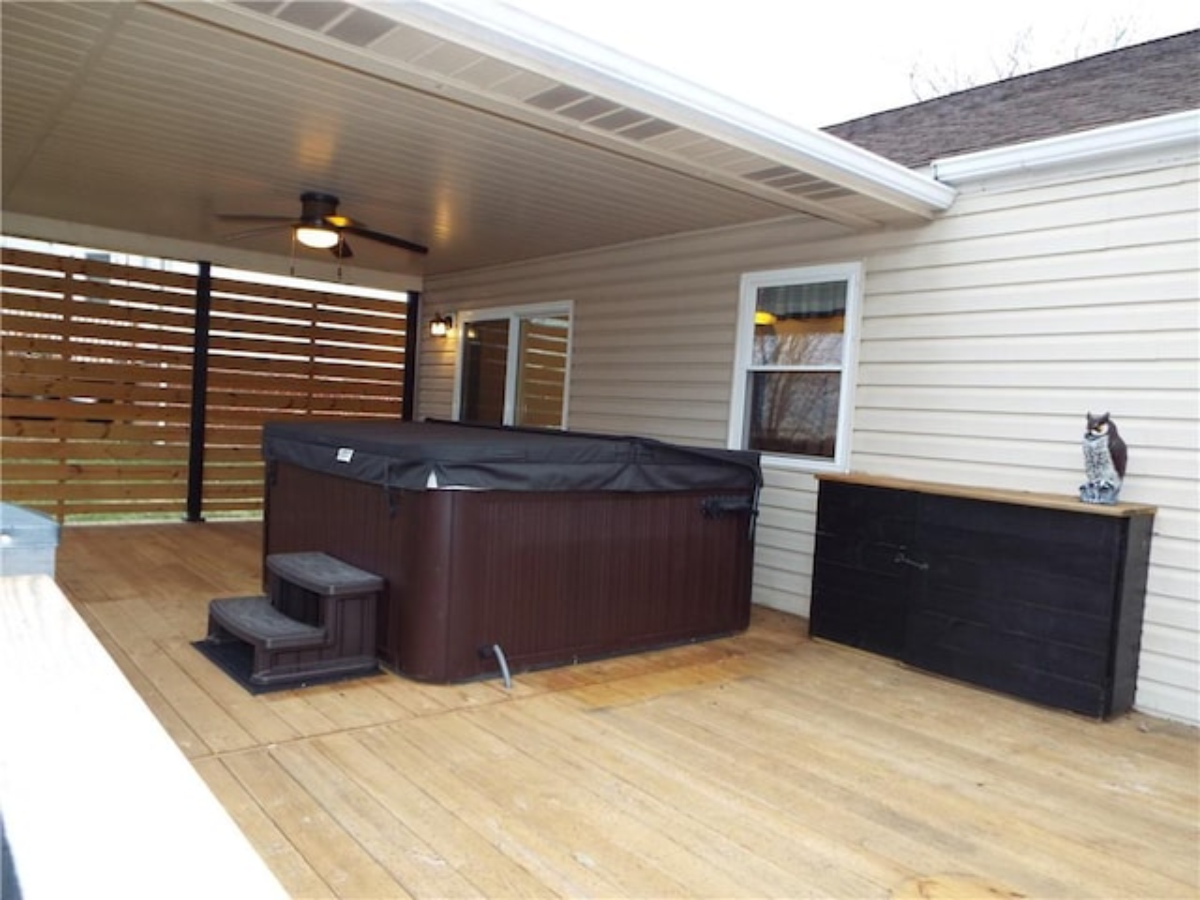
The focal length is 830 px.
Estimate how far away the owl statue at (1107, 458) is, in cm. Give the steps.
Endpoints: (1106, 412), (1102, 504)
True span ≈ 38.6 cm
Span in pixels = √((1106 − 1102)² + (504 − 412)²) = 92 px
Depth = focal length × true span ÷ span in pixels = 830 × 38.6 ÷ 92 = 348.2 cm
